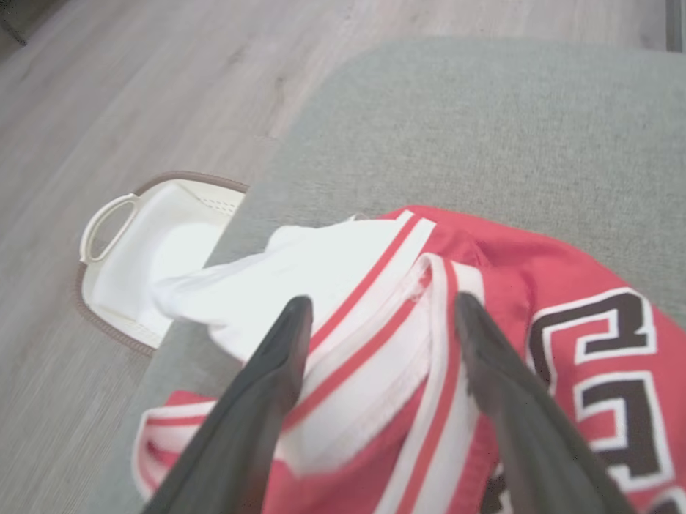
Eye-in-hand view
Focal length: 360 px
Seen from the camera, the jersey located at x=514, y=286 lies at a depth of 108 millimetres.
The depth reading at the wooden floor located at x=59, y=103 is 1027 millimetres.
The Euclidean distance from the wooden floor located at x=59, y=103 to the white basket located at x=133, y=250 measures 760 millimetres.
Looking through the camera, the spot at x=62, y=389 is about 632 millimetres away.
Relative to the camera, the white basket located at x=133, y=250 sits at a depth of 563 millimetres.
